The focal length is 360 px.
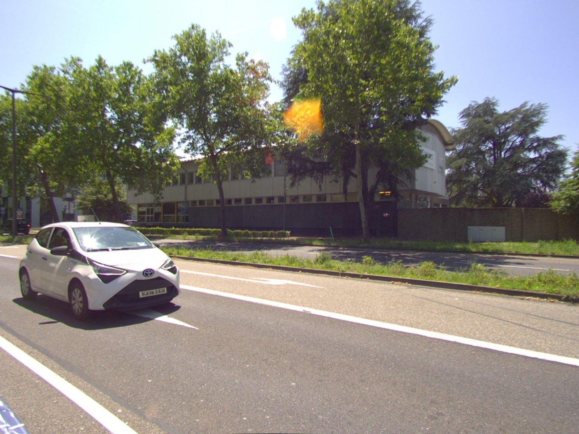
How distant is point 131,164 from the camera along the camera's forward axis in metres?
31.7

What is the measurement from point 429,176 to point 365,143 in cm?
1343

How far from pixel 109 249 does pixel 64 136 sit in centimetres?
2672

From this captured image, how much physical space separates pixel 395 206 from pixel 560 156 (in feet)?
110

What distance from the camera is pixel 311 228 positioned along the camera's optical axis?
33449 mm

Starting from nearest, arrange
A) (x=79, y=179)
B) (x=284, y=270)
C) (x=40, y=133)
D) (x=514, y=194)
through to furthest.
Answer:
1. (x=284, y=270)
2. (x=40, y=133)
3. (x=79, y=179)
4. (x=514, y=194)

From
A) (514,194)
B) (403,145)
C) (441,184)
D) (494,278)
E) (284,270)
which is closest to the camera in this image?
(494,278)

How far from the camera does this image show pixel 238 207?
39112mm

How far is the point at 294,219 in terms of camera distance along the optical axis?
34627mm

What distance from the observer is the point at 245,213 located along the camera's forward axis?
38.4m

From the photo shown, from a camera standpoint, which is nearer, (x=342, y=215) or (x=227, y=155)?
(x=227, y=155)

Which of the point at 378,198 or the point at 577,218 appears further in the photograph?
the point at 378,198

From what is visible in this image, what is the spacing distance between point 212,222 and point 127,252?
117 feet

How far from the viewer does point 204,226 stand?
42.1 m

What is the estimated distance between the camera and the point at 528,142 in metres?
47.0

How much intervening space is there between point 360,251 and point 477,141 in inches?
1589

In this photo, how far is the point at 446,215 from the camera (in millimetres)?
26894

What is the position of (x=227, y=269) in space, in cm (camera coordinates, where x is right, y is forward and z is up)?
(-189, 1090, -157)

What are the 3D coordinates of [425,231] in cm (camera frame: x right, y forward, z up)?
(1020, 2773, -107)

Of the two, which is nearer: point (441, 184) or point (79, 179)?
point (441, 184)

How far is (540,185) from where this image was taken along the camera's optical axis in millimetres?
51785

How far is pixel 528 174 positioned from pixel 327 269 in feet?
152

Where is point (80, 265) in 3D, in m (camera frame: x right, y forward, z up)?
(-3.33, 5.62, -0.76)
